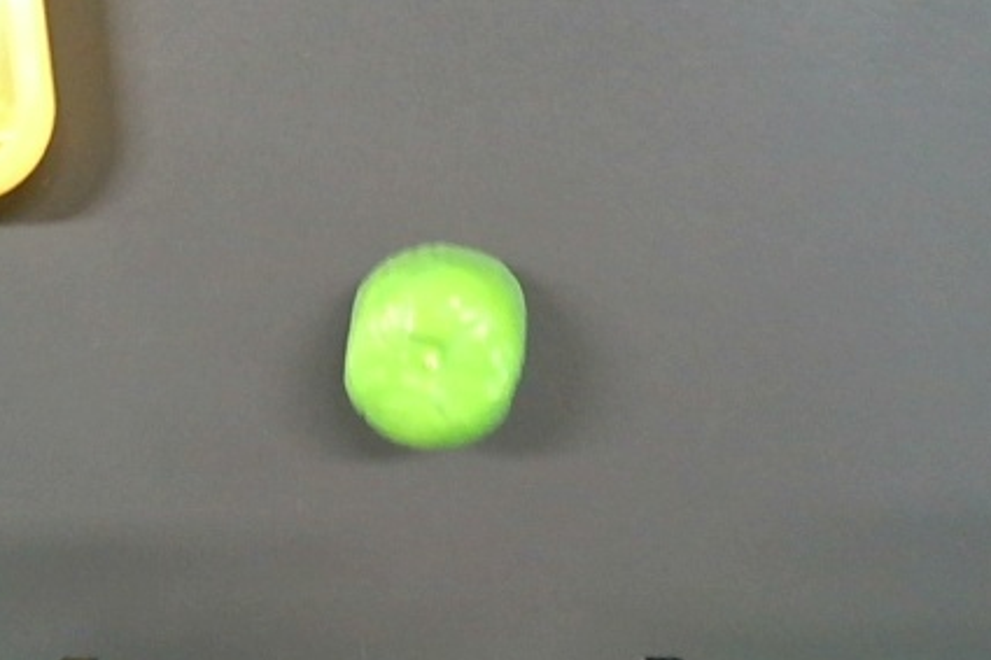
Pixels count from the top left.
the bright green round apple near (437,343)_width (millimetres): 61
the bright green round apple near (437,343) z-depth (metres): 0.310
